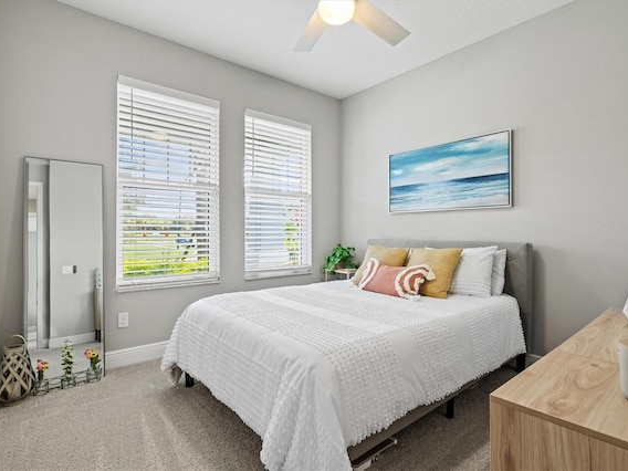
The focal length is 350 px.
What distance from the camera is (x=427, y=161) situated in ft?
11.5

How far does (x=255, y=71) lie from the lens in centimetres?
374

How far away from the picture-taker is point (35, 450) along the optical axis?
5.97ft

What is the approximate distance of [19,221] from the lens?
256 centimetres

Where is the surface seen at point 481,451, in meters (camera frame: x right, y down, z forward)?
(0.86, 1.11, 1.77)

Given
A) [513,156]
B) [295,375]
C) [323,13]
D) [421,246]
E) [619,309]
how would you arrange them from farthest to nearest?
1. [421,246]
2. [513,156]
3. [619,309]
4. [323,13]
5. [295,375]

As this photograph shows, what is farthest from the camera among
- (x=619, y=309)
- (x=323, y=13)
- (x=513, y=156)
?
(x=513, y=156)

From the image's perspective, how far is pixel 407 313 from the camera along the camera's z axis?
2.13 m

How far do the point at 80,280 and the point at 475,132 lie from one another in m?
3.53

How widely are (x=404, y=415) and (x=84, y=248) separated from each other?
2.58 metres

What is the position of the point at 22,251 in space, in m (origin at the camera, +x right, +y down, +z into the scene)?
(-2.08, 0.11, 2.56)

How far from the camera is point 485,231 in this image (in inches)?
122

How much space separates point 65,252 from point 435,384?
2719mm

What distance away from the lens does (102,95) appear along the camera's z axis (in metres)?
2.89

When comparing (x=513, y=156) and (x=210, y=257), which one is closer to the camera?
(x=513, y=156)

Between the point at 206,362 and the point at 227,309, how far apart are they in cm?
33

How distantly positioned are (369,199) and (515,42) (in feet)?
6.62

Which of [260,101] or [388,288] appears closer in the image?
[388,288]

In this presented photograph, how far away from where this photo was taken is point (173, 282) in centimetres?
324

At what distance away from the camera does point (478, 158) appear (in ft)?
10.2

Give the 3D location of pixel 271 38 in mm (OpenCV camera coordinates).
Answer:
(-372, -1738, 3099)

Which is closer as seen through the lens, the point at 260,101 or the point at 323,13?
the point at 323,13

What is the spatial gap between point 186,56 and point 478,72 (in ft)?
8.80
